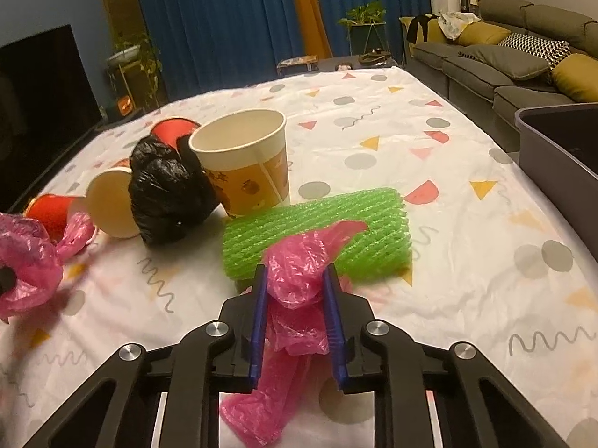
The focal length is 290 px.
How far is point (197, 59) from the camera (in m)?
2.946
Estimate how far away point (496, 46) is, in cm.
140.8
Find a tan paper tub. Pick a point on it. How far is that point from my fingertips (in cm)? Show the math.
Where the fingertips would meet: pixel (297, 284), depth ≈ 12.9 cm
Tan paper tub: pixel (245, 165), depth ≈ 18.7 cm
Forward = object depth - fingertip depth = 18.7 - 12.9 = 5.8 cm
Right of the fingertips ≈ -3.4 cm
Down from the fingertips ≈ -6.2 cm
Total distance = sqrt(forward^2 + right^2 + down^2) = sqrt(5.8^2 + (-3.4)^2 + (-6.2)^2) = 9.1 cm
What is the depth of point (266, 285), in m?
0.108
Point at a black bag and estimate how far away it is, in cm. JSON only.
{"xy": [170, 193], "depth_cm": 20.4}
